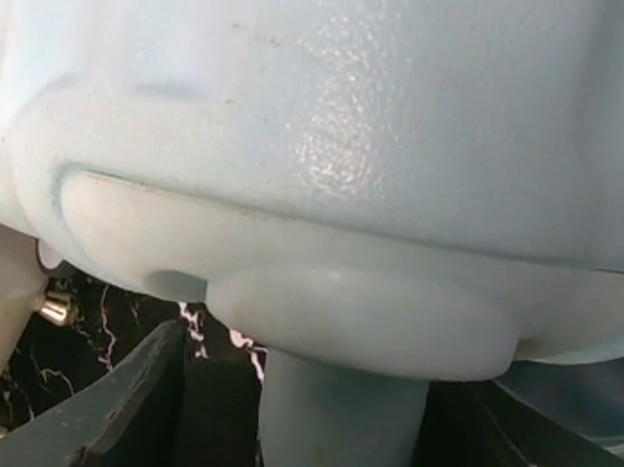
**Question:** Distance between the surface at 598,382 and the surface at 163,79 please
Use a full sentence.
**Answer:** The estimated distance from the surface at 163,79 to the surface at 598,382 is 222 mm.

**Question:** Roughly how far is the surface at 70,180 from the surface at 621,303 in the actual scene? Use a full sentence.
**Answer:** The distance of the surface at 70,180 from the surface at 621,303 is about 72 mm.

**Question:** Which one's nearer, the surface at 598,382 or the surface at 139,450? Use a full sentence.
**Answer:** In the depth comparison of the surface at 598,382 and the surface at 139,450, the closer one is the surface at 139,450.

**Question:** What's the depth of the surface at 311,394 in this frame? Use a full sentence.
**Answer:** The range from the camera to the surface at 311,394 is 100 mm.

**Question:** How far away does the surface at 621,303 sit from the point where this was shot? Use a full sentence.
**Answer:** The surface at 621,303 lies at roughly 85 mm from the camera.

